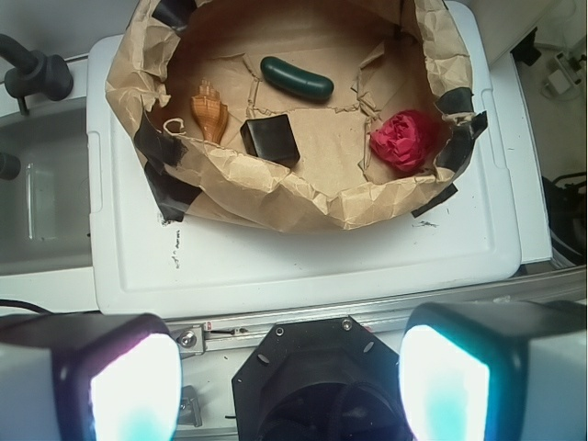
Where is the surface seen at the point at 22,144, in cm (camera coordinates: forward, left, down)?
(33.2, 30.4, -9.5)

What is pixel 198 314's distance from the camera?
0.309 m

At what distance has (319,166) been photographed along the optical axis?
1.058 feet

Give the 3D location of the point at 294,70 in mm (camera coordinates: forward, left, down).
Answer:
(311, -16, -161)

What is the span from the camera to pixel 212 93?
1.000 feet

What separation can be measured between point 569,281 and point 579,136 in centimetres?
18.0

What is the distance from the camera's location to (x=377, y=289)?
12.40 inches

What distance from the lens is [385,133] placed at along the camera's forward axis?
294 mm

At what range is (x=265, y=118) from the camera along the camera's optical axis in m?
0.297

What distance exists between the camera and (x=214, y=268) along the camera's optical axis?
0.313m

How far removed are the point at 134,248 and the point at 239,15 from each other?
0.886ft

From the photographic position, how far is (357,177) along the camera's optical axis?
32.2 cm

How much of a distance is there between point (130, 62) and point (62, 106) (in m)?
0.196

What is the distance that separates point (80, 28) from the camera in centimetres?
32.3

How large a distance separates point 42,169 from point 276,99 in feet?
0.914

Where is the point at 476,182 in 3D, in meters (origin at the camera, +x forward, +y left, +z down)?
(0.325, -0.218, -0.047)

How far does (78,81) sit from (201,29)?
0.526 feet

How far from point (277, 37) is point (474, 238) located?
309 mm
